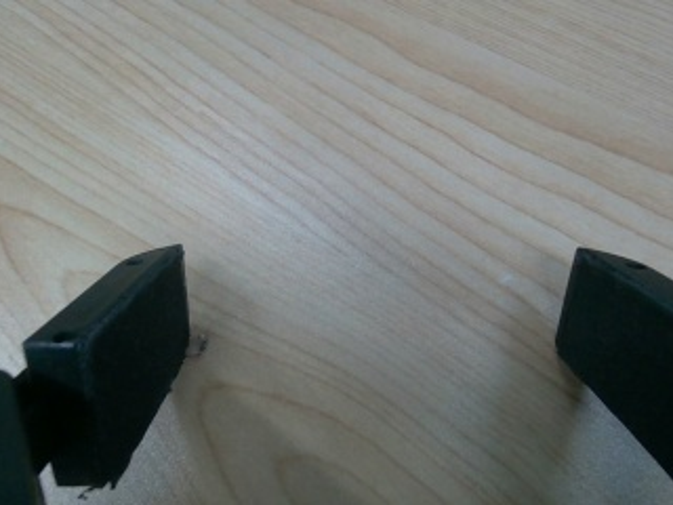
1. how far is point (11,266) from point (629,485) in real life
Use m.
Roughly 0.145 m in a straight line.
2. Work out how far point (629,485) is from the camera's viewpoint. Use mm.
About 90 mm.
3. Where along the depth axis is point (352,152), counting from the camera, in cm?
Approximately 12.6 cm.
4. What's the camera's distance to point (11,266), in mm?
Close to 110 mm.
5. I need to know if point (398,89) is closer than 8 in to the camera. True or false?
true
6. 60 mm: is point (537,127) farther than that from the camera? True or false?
true
